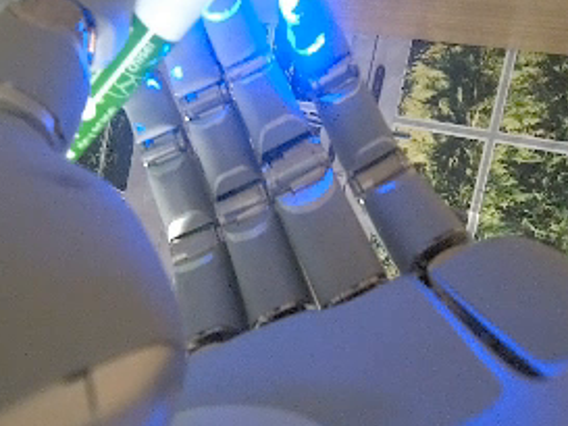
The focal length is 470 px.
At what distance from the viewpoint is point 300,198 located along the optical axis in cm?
11.9

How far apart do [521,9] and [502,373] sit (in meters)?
0.426

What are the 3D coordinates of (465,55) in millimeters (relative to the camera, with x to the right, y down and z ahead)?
(213, -172, 549)

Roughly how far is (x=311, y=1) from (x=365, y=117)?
0.036m

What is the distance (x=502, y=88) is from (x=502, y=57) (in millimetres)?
33

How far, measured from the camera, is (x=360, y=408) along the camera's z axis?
6.8 cm

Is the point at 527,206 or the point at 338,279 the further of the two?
the point at 527,206

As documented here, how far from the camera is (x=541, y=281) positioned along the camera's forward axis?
0.076 metres

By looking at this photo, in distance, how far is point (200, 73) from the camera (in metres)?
0.132

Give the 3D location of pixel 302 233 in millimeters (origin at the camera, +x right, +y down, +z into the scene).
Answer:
(5, 5, 115)

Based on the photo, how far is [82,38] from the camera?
0.312 feet

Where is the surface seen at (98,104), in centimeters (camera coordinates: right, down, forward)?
(-5.6, -3.0, 13.7)

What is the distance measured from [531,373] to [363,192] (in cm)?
6.0

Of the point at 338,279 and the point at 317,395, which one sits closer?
the point at 317,395

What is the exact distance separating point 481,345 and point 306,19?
0.094m

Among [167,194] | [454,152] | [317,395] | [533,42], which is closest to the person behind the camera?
[317,395]

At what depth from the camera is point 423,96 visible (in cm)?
57.4

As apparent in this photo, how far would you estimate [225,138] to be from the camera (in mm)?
133

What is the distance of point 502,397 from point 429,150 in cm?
53.6

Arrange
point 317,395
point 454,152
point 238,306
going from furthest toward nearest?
point 454,152
point 238,306
point 317,395

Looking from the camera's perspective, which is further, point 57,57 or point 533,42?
point 533,42

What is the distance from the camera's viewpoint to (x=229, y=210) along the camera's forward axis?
130mm

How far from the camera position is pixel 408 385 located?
68mm
